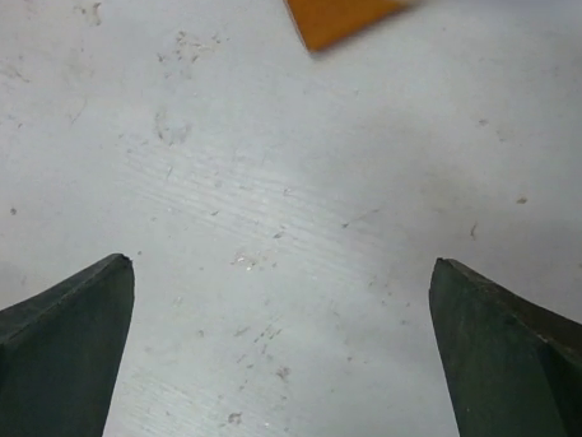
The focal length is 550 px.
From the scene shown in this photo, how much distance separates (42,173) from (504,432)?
294 mm

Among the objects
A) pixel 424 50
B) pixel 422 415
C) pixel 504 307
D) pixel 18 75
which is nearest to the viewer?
pixel 504 307

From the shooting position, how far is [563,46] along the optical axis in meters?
0.294

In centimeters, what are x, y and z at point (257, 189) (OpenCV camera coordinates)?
(-1.8, -1.6, 30.3)

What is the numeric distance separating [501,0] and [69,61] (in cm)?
25.3

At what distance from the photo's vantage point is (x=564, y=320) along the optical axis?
9.8cm

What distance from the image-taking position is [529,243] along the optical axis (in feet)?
0.922

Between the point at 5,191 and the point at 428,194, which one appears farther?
the point at 5,191

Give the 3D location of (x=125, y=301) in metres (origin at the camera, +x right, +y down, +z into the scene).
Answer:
(-0.043, 0.021, 0.143)

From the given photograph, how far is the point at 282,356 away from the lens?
0.946ft

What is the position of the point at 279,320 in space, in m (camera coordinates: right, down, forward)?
(-0.006, 0.053, 0.291)

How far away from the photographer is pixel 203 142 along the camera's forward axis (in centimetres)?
31.1

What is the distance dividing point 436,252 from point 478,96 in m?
0.088

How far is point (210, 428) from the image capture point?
11.32 inches

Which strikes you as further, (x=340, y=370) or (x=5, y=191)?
(x=5, y=191)

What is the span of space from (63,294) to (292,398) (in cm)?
19.4

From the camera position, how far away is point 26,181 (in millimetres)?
321

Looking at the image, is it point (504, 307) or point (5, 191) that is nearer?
point (504, 307)

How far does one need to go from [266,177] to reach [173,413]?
13.3 centimetres

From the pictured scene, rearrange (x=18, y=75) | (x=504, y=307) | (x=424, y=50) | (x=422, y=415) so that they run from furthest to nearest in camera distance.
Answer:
(x=18, y=75)
(x=424, y=50)
(x=422, y=415)
(x=504, y=307)

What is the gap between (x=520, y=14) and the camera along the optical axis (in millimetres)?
299

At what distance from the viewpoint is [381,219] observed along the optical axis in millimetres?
292

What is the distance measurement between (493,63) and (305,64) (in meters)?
0.103
